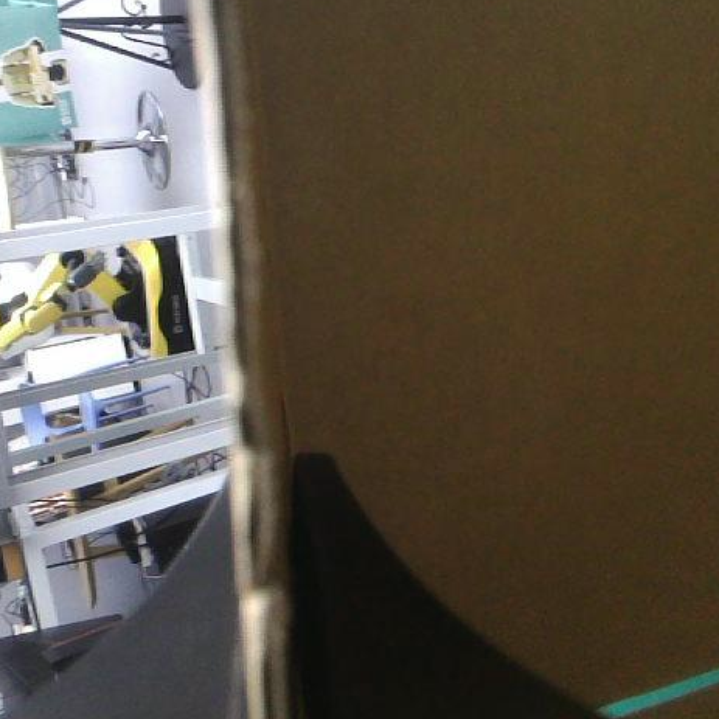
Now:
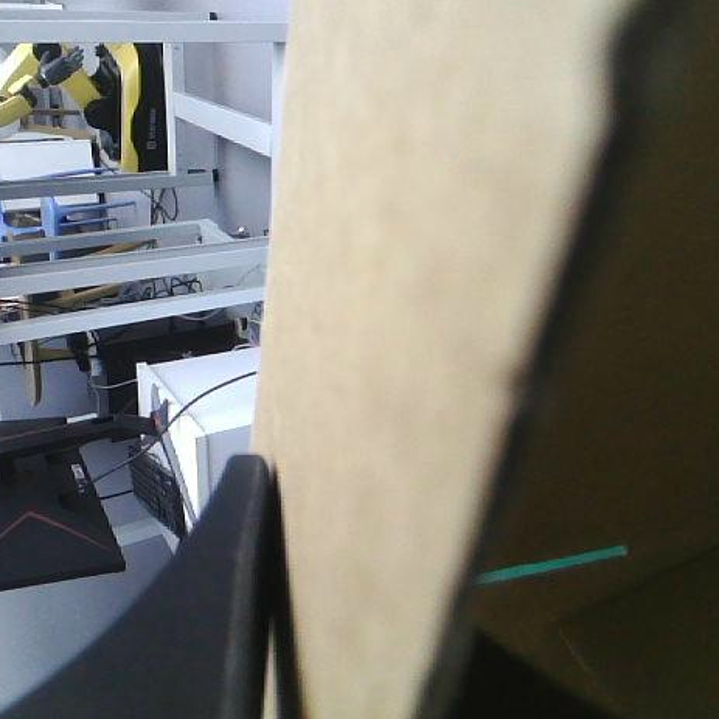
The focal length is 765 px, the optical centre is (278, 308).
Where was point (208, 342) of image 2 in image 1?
hidden
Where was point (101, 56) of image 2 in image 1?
[122, 256]
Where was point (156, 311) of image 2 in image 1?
[200, 488]
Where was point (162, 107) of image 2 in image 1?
[183, 293]
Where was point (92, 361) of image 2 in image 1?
[142, 550]
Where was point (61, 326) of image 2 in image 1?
[109, 517]
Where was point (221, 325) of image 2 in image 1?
hidden
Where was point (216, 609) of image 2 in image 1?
on the gripper
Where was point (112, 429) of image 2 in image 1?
hidden
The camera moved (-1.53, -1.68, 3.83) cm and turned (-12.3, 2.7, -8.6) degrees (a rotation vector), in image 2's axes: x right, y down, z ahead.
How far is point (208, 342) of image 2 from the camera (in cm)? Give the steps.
Same point in image 1: hidden, so can't triangulate
Depth: about 217.0 cm
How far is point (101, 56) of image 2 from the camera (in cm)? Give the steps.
Same point in image 1: (122, 256)
Lens distortion: small
Without the rotation = (122, 256) rotated by (12.3, -2.7, 8.6) degrees = (99, 58)
Shift in x = 99 - 101 = -2 px, too small to triangulate
Depth: about 282.1 cm
